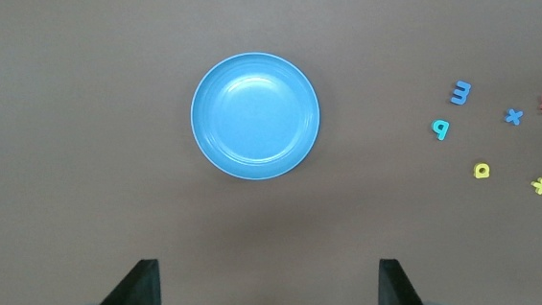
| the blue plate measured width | 7.7 inches |
